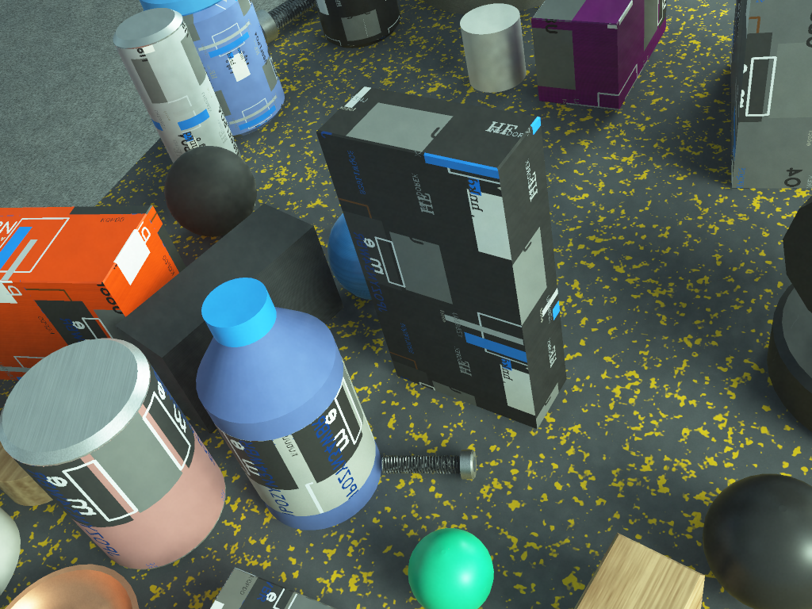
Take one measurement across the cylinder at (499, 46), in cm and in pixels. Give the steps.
Real size ~ 4.7 cm
Opposite edges: (464, 51), (523, 44)
Size in pixels = sqrt((523 - 464)**2 + (51 - 44)**2) = 59 px
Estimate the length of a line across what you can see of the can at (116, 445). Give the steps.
Real size ~ 12.5 cm
Opposite edges: (36, 363), (205, 537)
Size in pixels = sqrt((205 - 36)**2 + (537 - 363)**2) = 243 px
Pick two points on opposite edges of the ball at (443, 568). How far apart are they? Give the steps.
Real size ~ 3.8 cm
Opposite edges: (408, 568), (492, 568)
Size in pixels = 492 - 408 = 84 px
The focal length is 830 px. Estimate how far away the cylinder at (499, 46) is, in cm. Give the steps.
Depth = focal length * real size / size in pixels = 830 * 4.7 / 59 = 66.1 cm
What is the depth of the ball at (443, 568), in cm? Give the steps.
Depth = focal length * real size / size in pixels = 830 * 3.8 / 84 = 37.5 cm
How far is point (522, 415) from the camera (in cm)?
45.0
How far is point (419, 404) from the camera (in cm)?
48.1
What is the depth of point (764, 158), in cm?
52.8
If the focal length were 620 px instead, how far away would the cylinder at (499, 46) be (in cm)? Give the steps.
Depth = focal length * real size / size in pixels = 620 * 4.7 / 59 = 49.4 cm
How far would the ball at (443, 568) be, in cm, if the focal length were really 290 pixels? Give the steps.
Depth = focal length * real size / size in pixels = 290 * 3.8 / 84 = 13.1 cm
